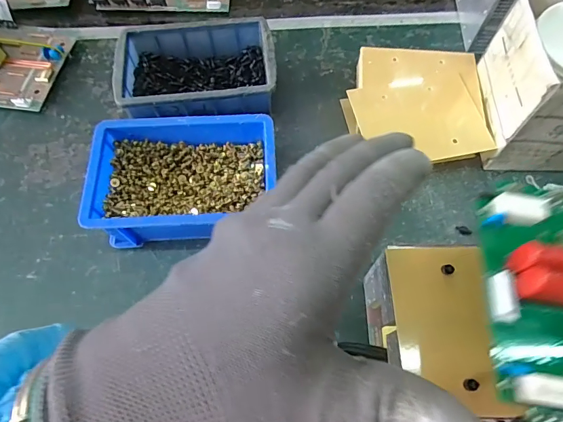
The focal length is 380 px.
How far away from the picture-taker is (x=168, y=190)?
32.4 centimetres

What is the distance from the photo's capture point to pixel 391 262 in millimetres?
227

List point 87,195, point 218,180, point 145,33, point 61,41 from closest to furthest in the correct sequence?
1. point 87,195
2. point 218,180
3. point 145,33
4. point 61,41

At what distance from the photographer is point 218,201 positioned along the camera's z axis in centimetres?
30.8

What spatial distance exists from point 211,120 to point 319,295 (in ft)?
0.725

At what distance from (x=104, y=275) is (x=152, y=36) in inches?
9.25

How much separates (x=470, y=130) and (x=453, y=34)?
0.162 meters

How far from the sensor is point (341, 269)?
0.140 meters

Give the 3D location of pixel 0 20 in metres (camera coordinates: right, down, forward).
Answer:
(-0.317, -0.215, 0.428)

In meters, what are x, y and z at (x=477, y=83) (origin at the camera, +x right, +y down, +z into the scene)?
(0.186, -0.121, 0.361)

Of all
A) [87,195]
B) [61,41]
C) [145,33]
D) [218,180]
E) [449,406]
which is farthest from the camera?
[61,41]

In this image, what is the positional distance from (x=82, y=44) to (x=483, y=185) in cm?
45.0

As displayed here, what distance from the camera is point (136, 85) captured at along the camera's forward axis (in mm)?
366

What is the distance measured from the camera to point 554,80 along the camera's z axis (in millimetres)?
261

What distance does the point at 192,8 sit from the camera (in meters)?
0.453

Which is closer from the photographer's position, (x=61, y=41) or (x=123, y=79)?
(x=123, y=79)

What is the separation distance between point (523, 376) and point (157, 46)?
398 millimetres

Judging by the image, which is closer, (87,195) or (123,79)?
(87,195)

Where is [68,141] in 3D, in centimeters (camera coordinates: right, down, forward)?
(-21.3, -6.9, 37.8)

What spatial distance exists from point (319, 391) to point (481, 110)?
31.7 cm

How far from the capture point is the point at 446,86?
361mm

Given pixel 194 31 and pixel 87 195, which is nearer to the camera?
pixel 87 195

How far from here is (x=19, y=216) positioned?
0.343 metres
